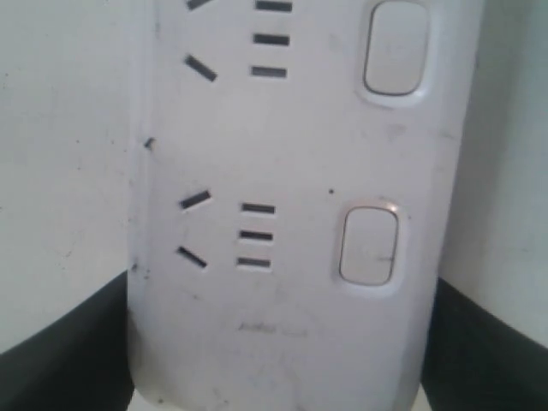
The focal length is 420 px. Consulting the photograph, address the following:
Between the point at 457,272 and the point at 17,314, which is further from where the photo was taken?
the point at 17,314

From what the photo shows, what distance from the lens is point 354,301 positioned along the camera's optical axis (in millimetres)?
77

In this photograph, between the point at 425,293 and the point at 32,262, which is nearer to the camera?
the point at 425,293

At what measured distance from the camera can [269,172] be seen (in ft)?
0.243

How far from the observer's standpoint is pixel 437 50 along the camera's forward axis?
2.72 inches

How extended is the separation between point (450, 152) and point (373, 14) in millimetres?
26

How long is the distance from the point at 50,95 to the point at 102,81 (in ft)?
0.071

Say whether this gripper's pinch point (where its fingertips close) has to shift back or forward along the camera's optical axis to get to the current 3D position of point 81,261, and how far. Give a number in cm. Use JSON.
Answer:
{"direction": "forward", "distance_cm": 3.8}

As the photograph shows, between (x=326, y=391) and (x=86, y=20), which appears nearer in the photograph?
(x=326, y=391)

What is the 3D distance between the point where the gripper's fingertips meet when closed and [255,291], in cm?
4.3

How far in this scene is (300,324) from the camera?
7.9cm

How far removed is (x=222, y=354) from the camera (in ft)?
0.246

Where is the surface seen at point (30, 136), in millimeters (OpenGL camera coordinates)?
(-87, 18, -153)

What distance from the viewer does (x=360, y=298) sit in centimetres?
7.7

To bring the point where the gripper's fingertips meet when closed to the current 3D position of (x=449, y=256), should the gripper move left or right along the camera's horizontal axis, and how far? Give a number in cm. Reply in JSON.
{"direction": "right", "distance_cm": 4.9}

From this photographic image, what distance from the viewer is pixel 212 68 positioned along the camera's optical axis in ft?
0.238

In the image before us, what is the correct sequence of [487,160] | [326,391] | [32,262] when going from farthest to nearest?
[32,262]
[487,160]
[326,391]

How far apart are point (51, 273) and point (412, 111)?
148mm

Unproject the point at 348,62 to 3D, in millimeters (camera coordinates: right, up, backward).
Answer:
(12, 21, -70)

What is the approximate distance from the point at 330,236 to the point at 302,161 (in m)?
0.014

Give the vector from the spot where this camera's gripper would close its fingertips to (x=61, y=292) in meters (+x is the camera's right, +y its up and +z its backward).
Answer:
(-0.082, -0.009, -0.043)

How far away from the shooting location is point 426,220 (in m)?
0.074

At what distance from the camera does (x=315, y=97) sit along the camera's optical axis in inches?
2.80

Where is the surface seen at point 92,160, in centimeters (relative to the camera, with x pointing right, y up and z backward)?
(-6.3, 0.9, -14.8)

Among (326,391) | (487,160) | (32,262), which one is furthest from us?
(32,262)

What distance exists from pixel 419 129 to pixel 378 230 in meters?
0.019

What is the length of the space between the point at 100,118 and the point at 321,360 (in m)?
0.111
